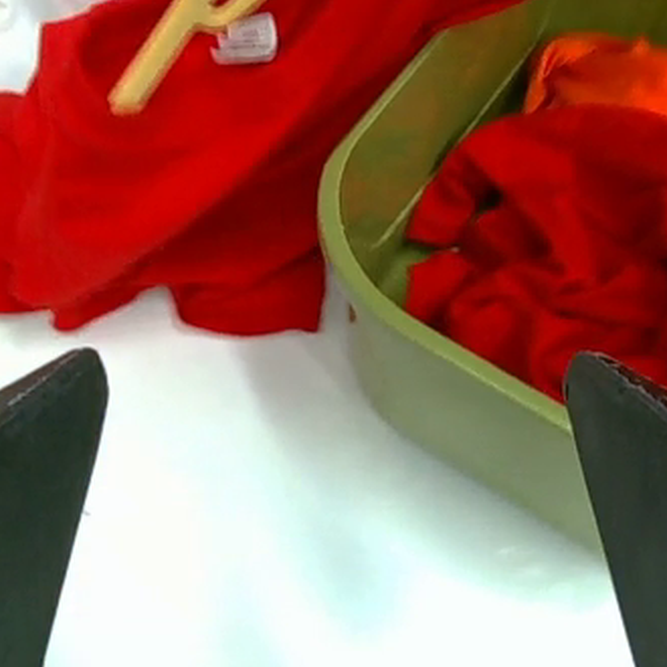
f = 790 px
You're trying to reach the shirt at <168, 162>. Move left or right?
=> Left.
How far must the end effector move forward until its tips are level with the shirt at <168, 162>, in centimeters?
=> About 18.0 cm.
